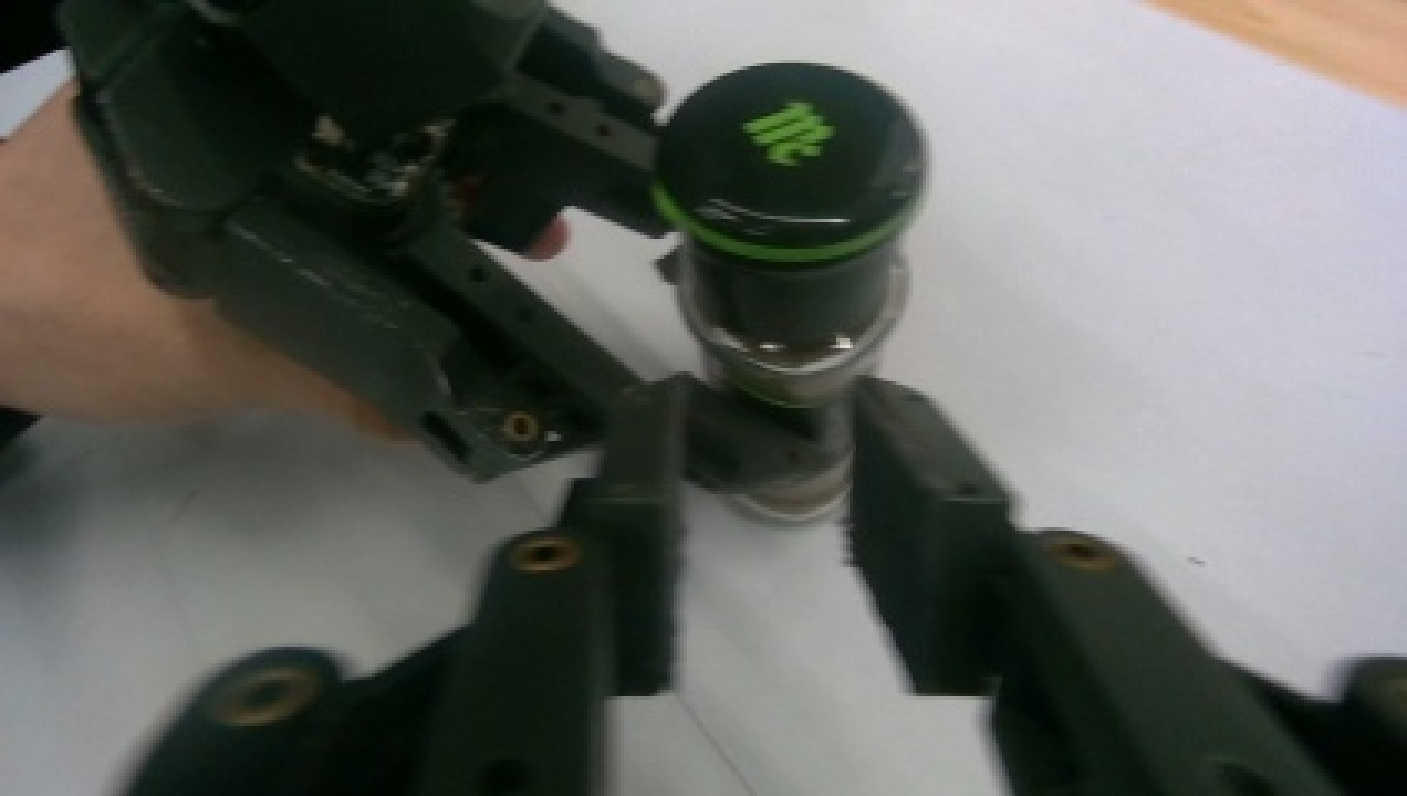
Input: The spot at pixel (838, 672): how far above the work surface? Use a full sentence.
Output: The spot at pixel (838, 672) is 0.0 cm above the work surface.
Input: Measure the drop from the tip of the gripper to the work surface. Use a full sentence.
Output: The tool tip's height over the work surface is 8.0 cm.
